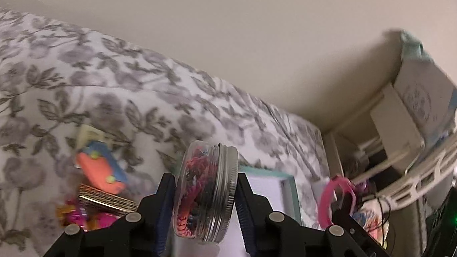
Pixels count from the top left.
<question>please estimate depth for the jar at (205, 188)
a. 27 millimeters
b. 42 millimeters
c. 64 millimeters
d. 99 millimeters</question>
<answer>d. 99 millimeters</answer>
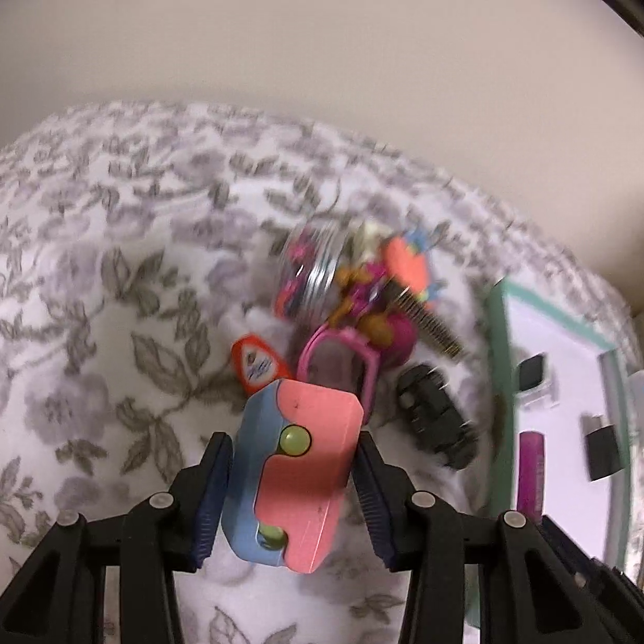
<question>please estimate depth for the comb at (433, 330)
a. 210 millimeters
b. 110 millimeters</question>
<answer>a. 210 millimeters</answer>
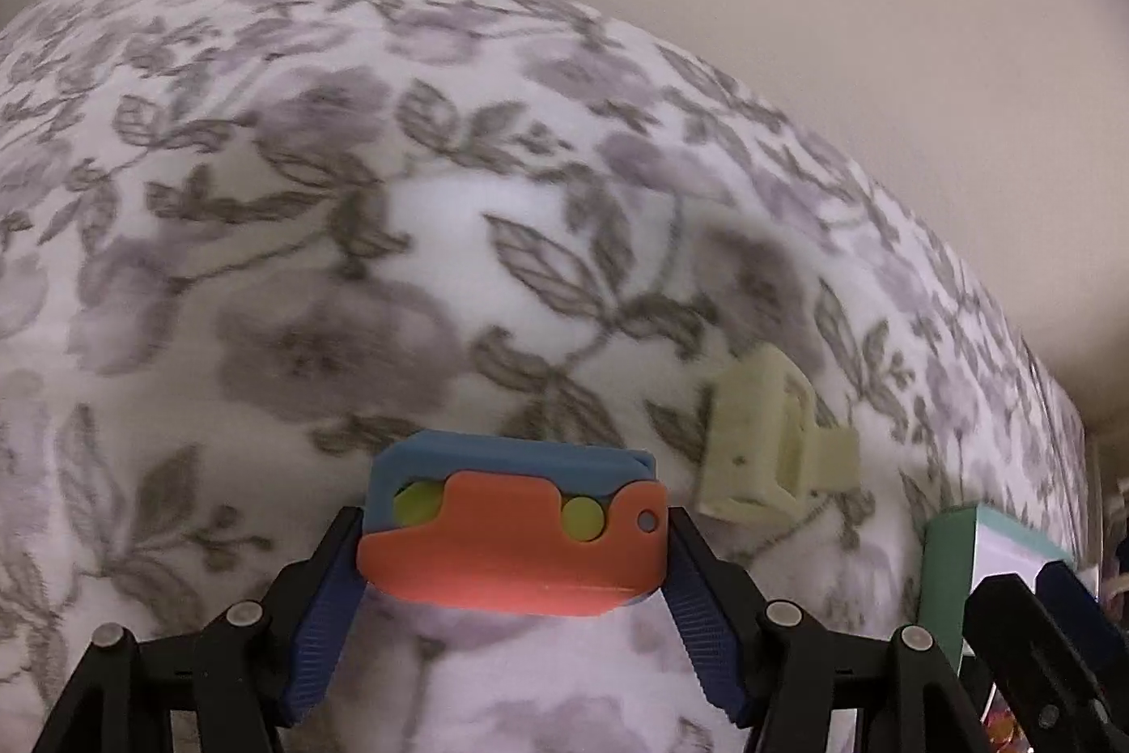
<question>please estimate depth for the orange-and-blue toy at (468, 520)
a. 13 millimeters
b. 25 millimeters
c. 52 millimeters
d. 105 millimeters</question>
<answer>d. 105 millimeters</answer>
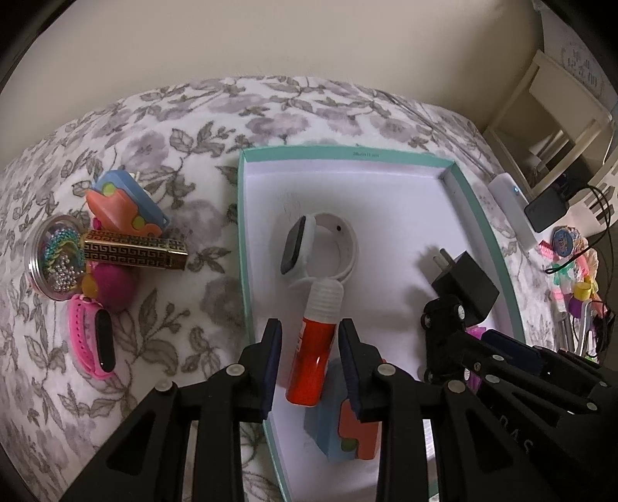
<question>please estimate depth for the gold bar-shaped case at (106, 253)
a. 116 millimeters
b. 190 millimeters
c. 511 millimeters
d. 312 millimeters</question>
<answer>a. 116 millimeters</answer>
